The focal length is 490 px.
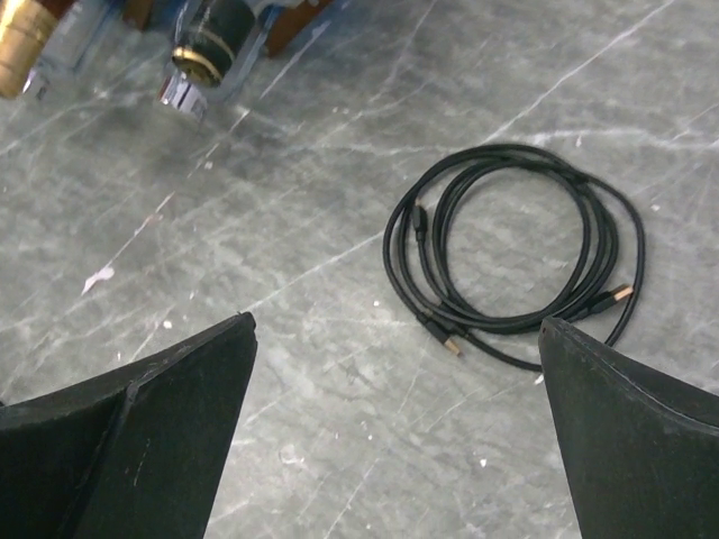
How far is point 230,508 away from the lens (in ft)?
1.161

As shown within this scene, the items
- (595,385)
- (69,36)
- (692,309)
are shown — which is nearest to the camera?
(595,385)

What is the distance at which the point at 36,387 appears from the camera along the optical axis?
0.424 m

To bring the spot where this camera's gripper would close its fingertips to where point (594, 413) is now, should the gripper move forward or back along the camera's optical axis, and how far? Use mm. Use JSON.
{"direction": "back", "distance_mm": 51}

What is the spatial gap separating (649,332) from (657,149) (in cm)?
14.3

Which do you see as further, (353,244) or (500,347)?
(353,244)

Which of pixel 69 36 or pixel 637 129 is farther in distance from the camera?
pixel 69 36

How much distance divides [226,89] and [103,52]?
8.94 inches

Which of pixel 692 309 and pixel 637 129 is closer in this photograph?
pixel 692 309

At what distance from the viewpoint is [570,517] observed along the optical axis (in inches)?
11.64

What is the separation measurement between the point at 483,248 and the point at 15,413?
317mm

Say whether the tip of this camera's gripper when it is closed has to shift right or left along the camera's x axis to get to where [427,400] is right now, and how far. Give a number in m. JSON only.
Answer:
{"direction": "right", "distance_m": 0.037}

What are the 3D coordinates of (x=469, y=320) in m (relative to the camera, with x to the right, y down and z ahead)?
(0.078, 0.036, 0.338)

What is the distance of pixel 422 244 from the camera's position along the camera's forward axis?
0.366 metres

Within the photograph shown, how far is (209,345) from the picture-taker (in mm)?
123

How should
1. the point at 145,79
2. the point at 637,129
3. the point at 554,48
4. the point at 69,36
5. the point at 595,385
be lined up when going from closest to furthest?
the point at 595,385
the point at 637,129
the point at 554,48
the point at 69,36
the point at 145,79

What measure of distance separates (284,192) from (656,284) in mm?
297

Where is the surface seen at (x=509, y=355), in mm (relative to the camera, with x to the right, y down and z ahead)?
(105, 60, 332)

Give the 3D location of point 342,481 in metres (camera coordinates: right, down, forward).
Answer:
(-0.011, 0.146, 0.339)

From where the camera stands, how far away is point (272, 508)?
0.346 m

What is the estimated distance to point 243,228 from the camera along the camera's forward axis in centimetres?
41.9

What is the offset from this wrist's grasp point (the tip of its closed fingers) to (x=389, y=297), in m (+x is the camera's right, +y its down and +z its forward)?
(0.012, 0.003, 0.220)

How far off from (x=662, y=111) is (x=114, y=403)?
1.356 feet

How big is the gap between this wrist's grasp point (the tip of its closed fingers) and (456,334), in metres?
0.208

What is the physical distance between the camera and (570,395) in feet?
0.376

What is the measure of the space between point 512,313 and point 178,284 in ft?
0.887

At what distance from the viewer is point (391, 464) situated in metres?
0.334
